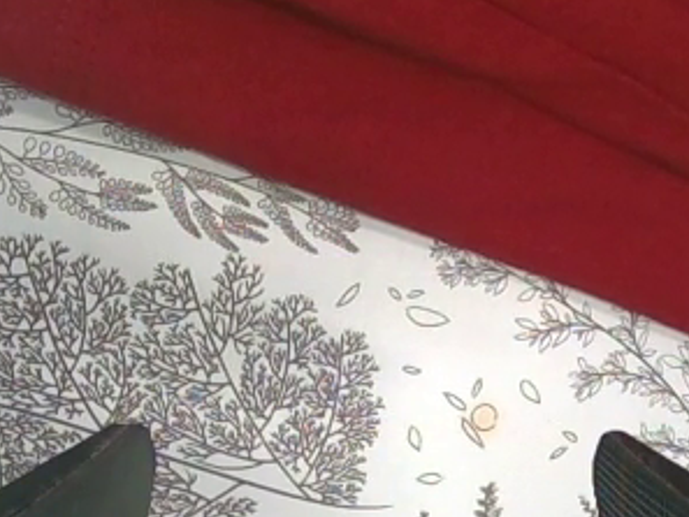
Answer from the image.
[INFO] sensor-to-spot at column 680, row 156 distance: 0.229m
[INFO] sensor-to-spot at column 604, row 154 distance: 0.226m
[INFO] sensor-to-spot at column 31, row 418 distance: 0.211m
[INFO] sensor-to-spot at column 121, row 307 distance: 0.212m
